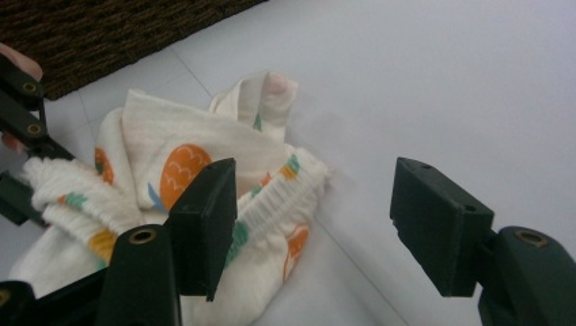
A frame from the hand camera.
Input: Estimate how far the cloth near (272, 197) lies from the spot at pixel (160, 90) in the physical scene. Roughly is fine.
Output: 17 centimetres
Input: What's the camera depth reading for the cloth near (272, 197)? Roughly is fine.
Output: 13 centimetres
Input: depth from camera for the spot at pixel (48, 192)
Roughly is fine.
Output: 12 centimetres
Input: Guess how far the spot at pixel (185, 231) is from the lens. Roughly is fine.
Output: 7 centimetres
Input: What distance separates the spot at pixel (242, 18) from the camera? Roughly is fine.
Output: 30 centimetres
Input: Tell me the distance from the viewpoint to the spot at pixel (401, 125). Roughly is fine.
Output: 18 centimetres
